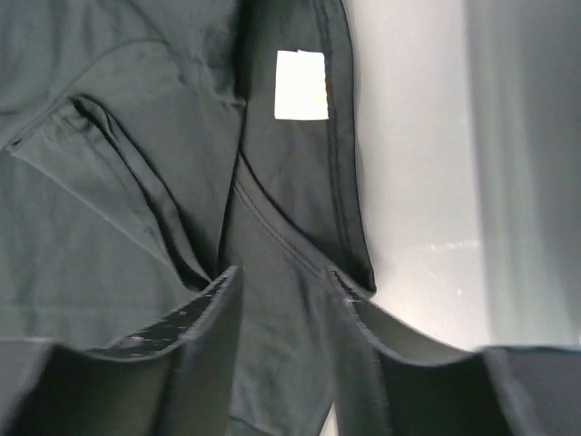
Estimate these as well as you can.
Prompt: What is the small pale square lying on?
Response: It is lying on the dark fabric.

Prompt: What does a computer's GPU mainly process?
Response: Graphics and images

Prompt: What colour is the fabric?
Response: The fabric is dark grey or black.

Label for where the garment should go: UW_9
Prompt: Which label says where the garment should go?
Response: The garment should go to UW_9.

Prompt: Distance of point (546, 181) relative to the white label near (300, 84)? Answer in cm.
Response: 12.1 centimetres

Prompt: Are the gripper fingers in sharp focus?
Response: No, the gripper fingers at the bottom look blurry.

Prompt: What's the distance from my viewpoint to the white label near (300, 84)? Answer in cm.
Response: 17.4 centimetres

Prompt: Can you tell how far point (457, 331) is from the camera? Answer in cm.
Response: 18.4 centimetres

